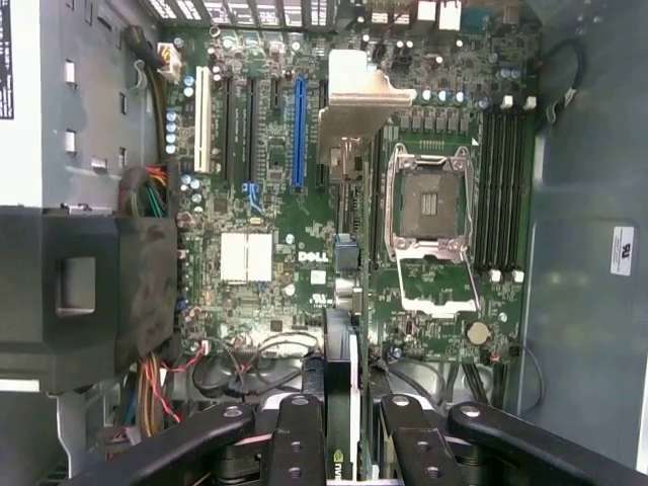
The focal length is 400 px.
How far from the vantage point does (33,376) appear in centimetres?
21.7

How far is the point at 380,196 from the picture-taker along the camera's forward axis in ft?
1.14

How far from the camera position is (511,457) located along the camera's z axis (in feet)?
0.29

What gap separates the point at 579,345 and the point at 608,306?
0.132 feet

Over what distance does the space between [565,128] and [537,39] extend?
91mm

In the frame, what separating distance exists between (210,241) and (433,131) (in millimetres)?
218

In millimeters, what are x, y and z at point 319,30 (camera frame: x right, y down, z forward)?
(-3, -184, 335)

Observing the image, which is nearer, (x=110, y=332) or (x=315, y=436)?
(x=315, y=436)

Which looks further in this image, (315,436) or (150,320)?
(150,320)

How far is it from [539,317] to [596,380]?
8.3 centimetres

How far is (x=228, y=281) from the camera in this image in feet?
1.15

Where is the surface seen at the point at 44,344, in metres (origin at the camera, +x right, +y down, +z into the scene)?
(-0.147, 0.051, 0.207)

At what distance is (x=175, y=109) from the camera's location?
34.1 cm

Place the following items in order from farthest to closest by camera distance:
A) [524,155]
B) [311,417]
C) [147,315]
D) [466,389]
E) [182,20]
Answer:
[466,389], [524,155], [182,20], [147,315], [311,417]

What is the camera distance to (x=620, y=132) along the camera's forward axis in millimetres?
248

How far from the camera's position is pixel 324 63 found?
341 millimetres

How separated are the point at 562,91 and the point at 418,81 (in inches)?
4.46

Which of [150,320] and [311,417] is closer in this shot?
[311,417]

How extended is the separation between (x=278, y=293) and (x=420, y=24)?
25.4cm

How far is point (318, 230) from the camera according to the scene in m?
0.35

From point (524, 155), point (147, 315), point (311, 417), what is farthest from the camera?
point (524, 155)

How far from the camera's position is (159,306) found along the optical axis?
29.7cm

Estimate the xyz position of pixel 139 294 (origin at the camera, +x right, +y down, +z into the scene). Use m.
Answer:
(-0.122, 0.031, 0.263)
